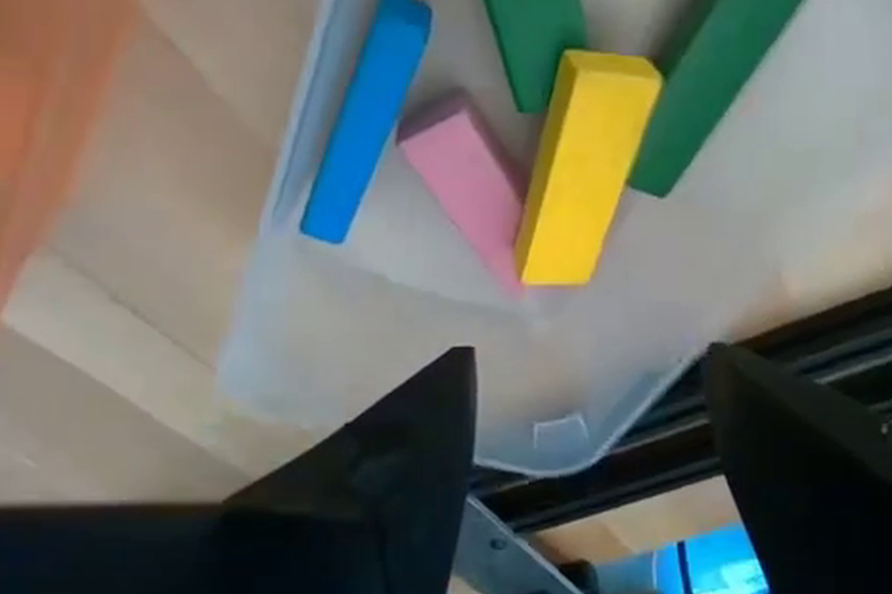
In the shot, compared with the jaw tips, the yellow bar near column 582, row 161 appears higher.
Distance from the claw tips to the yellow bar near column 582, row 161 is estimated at 4 inches.
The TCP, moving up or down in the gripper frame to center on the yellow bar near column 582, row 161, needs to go 1 inch up.
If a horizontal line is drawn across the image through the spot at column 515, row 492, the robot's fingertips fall above it.
